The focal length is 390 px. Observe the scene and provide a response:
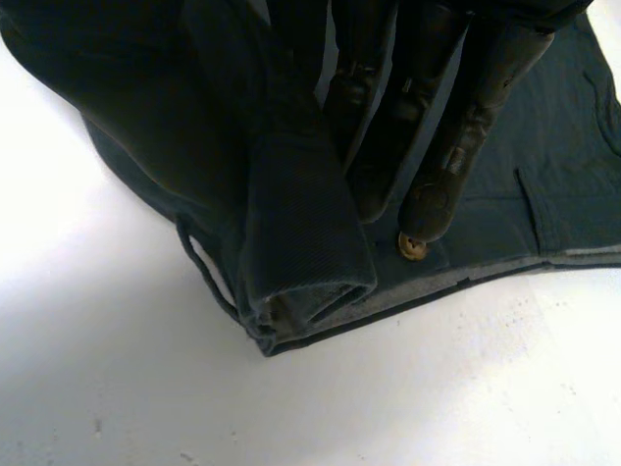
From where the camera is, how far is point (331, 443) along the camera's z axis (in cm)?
15.1

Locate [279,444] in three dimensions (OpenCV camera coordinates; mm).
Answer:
(-12, 79, 143)

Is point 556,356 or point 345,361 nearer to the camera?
point 345,361

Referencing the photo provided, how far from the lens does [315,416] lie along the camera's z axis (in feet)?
0.50

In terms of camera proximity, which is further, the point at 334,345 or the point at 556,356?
the point at 556,356

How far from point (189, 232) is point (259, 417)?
0.08 m

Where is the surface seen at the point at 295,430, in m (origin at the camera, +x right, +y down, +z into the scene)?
(-0.006, 0.075, 0.147)

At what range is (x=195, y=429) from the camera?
134 mm

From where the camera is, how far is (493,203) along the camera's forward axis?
0.22m

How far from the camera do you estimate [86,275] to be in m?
0.14

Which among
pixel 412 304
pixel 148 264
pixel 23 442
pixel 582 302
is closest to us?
pixel 23 442

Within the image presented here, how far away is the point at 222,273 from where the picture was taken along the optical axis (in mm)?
154

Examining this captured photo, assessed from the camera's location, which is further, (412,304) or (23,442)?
(412,304)

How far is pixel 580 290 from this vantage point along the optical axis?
24.6 centimetres

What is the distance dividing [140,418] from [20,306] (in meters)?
0.06

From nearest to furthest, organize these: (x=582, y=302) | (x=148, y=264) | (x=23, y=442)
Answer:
(x=23, y=442) < (x=148, y=264) < (x=582, y=302)

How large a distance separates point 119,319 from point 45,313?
0.92 inches

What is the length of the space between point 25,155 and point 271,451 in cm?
14.4

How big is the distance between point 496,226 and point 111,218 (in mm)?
194

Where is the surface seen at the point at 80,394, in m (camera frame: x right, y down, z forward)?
(-0.075, 0.053, 0.125)

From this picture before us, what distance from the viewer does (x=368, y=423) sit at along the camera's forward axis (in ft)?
0.52

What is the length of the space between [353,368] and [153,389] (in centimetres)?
8.0

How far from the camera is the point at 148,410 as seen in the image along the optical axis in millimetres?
131
